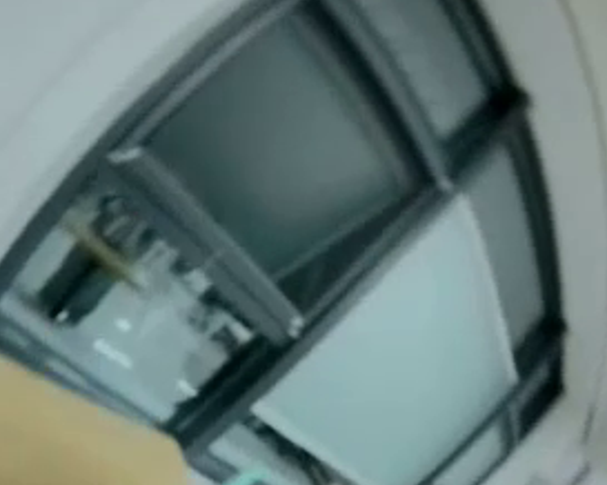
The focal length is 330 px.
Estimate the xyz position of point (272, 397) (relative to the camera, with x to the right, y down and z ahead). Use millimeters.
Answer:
(-98, 613, 1271)

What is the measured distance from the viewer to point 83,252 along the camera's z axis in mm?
1631

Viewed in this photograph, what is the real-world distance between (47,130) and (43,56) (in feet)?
0.456

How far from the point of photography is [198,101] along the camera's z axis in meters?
1.119

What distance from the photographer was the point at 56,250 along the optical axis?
1.965 metres

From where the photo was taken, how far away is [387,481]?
183.8 cm

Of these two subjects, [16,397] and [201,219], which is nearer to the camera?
[16,397]

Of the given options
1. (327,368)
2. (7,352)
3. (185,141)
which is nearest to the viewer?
(7,352)

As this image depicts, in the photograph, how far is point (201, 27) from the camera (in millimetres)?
759

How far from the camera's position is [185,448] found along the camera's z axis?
99.7cm

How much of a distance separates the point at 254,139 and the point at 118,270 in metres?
0.991

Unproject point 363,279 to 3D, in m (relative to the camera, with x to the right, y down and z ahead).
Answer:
(0.208, 0.122, 1.219)

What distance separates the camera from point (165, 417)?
1166 millimetres

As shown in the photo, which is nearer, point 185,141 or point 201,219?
point 201,219

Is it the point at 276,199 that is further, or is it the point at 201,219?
the point at 276,199

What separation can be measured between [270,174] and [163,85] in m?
0.542

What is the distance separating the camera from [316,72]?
4.127ft

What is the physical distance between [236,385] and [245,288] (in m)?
0.377

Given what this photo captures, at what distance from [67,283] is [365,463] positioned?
1.968 m

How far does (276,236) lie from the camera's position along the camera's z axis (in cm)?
134.6

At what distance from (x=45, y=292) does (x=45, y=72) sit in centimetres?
162.0

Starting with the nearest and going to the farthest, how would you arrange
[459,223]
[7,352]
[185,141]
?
[7,352] < [185,141] < [459,223]

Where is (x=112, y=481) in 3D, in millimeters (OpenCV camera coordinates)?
(-231, 309, 311)
